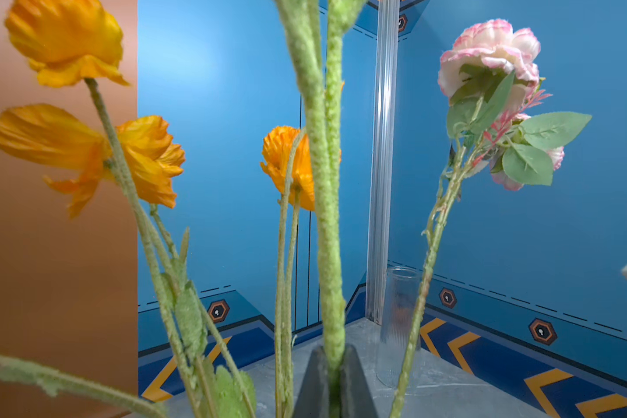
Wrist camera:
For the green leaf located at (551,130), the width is 29 mm.
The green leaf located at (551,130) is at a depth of 248 mm.
